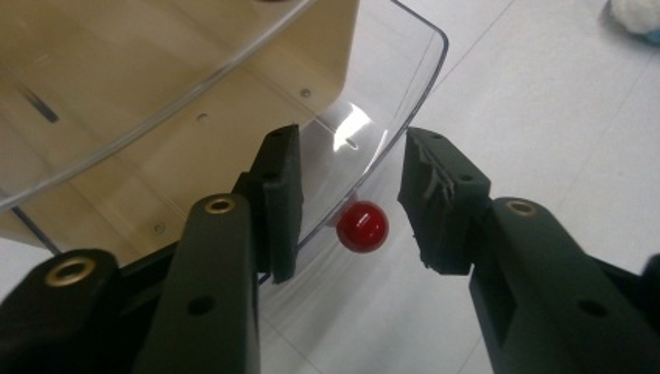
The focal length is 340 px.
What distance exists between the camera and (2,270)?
152mm

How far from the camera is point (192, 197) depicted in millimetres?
151

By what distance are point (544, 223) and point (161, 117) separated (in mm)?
162

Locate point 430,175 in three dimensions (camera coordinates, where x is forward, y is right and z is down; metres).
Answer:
(0.093, 0.027, -0.003)

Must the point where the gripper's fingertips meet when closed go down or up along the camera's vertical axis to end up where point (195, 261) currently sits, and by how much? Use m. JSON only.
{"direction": "down", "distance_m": 0.018}

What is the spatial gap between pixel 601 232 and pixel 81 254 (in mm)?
217

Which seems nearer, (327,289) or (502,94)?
(327,289)

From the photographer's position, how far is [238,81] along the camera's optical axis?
0.567 feet

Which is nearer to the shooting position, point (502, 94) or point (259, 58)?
point (259, 58)

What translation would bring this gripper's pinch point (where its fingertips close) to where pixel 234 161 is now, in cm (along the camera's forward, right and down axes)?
(5.0, -5.0, -0.7)

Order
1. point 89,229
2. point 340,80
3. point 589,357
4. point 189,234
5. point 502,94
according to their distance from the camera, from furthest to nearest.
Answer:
point 502,94
point 340,80
point 89,229
point 189,234
point 589,357

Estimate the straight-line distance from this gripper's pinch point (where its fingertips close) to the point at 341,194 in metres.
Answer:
0.066

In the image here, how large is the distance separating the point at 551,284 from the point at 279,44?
0.534 ft

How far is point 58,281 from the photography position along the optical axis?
5.7cm

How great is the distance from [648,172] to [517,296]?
7.56 inches

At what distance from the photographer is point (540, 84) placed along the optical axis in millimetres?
204

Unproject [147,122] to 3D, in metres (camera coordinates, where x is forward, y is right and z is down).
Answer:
(0.162, -0.088, -0.031)

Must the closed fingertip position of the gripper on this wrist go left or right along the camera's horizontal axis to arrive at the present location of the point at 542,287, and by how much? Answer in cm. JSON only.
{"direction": "right", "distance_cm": 3.1}

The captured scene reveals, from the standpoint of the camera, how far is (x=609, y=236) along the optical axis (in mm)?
173

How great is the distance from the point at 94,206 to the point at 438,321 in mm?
161

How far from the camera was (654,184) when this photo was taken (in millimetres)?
185

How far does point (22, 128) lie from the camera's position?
157 millimetres

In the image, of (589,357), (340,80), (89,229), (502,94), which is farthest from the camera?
(502,94)

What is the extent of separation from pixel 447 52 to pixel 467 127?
0.172 feet

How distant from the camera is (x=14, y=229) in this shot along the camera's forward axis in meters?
0.153

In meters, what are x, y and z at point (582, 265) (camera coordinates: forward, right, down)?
(0.061, 0.046, 0.014)

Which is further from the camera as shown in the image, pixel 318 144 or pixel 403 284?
pixel 318 144
